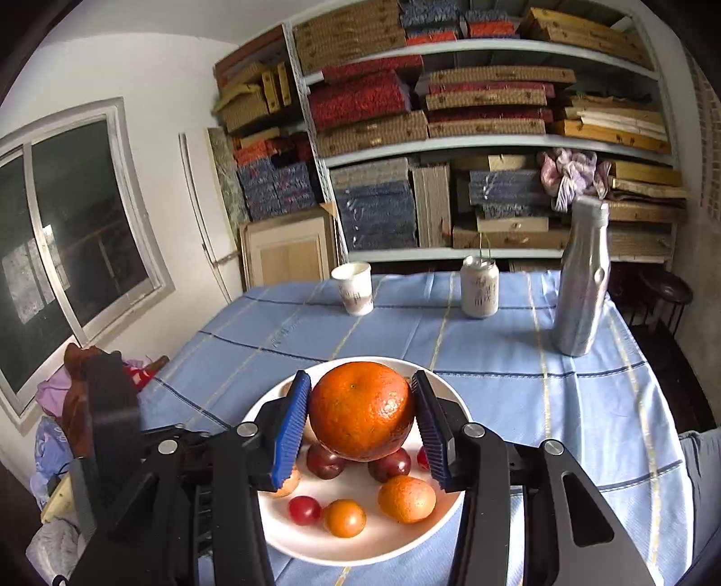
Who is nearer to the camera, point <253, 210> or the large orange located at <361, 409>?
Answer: the large orange located at <361, 409>
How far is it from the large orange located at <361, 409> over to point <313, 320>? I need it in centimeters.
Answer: 45 centimeters
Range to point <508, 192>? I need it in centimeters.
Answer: 103 centimeters
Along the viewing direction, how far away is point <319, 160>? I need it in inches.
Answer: 49 inches
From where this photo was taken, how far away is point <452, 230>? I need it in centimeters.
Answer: 125 centimeters
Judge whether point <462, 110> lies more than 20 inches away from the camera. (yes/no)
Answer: yes
